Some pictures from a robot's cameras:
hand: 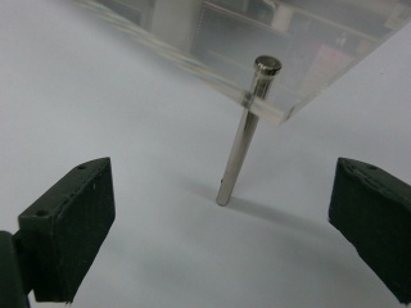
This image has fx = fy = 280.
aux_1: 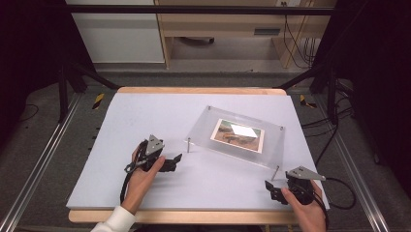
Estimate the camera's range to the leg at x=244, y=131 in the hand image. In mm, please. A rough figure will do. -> 96
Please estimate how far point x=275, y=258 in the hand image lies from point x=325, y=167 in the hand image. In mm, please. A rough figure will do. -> 50
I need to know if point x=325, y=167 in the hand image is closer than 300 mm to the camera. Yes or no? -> yes
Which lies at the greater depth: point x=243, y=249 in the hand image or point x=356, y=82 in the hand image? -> point x=356, y=82 in the hand image
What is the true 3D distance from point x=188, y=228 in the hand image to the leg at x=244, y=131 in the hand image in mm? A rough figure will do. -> 52
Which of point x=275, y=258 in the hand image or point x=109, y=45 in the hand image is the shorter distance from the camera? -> point x=275, y=258 in the hand image
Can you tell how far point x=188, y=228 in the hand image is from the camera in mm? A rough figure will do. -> 122
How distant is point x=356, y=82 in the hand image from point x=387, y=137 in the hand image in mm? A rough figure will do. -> 39
